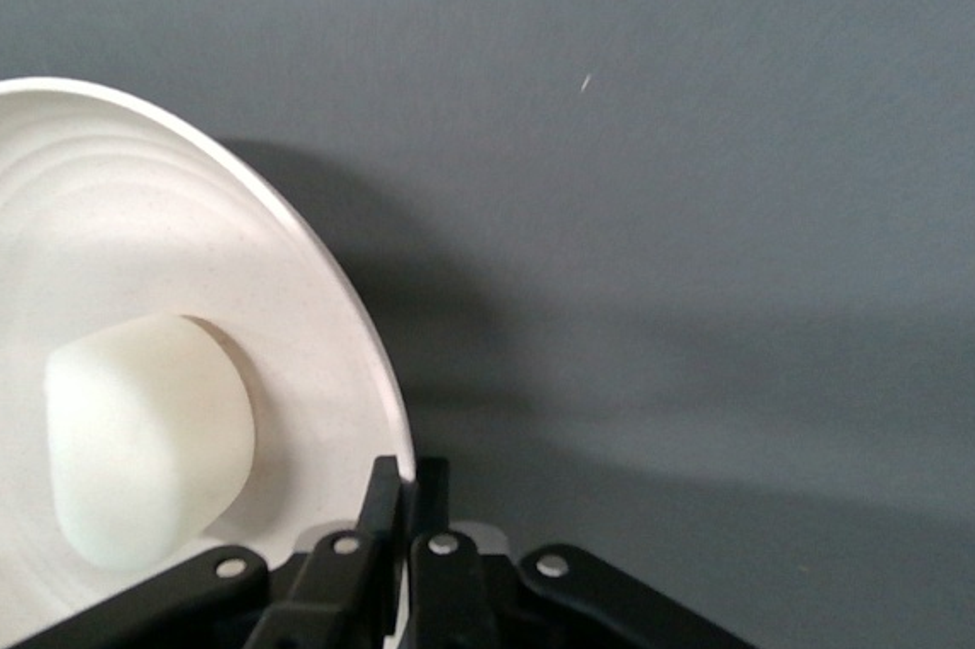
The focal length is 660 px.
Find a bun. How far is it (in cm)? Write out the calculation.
Position in the image: (149, 440)
Endpoints: (133, 319), (167, 555)
Span in pixels = √((167 − 133)² + (555 − 319)²) = 238 px
Real span ≈ 6.0 cm
Distance from the camera = focal length × real span / span in pixels = 660 × 6.0 / 238 = 16.6 cm
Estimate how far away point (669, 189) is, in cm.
17.6
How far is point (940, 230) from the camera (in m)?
0.163
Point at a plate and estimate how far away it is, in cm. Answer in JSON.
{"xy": [232, 235], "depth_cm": 17.6}
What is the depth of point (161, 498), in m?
0.157
